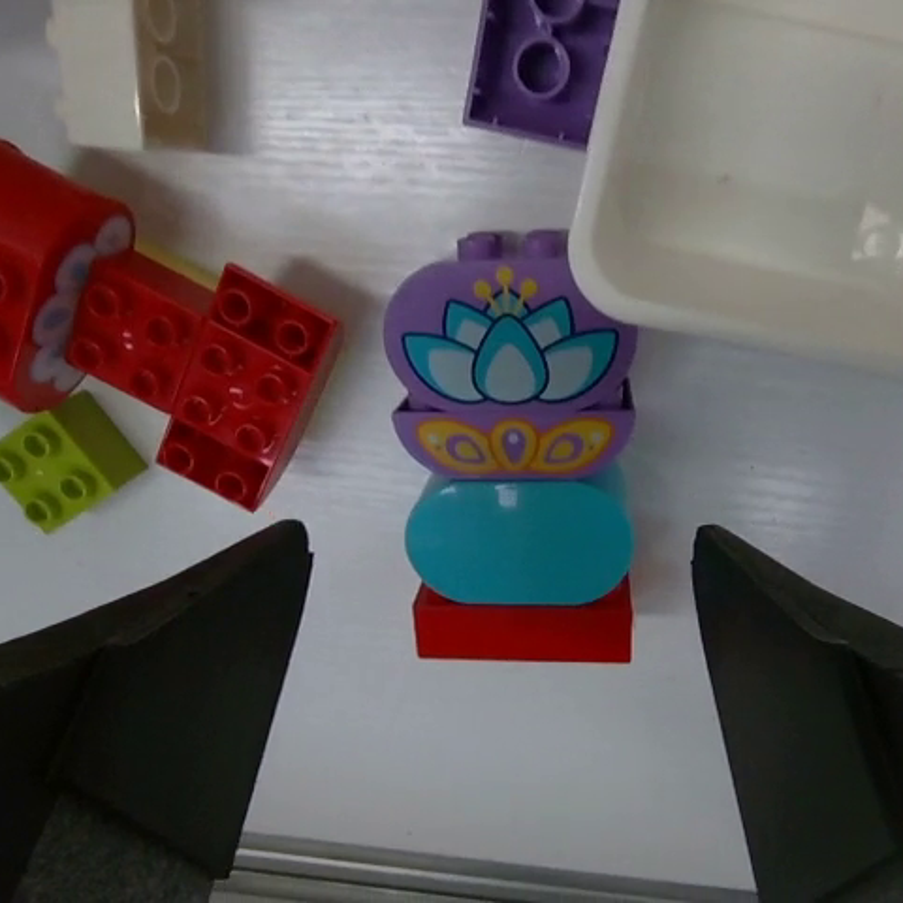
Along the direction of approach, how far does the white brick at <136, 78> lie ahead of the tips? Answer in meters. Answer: Approx. 0.092 m.
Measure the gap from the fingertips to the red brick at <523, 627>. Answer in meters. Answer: About 0.071 m from the red brick at <523, 627>.
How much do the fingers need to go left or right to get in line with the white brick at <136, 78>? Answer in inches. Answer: My estimate is 3.4 in left.
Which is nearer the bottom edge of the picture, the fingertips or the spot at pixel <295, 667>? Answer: The spot at pixel <295, 667> is closer to the bottom edge than the fingertips.
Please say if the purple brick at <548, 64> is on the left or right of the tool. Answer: Right, that's it.
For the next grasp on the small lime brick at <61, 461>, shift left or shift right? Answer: Left, that's it.
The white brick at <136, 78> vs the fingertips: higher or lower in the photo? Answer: In the photo, the white brick at <136, 78> appears higher than the fingertips.
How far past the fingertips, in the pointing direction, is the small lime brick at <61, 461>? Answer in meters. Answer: About 0.056 m along the axis.
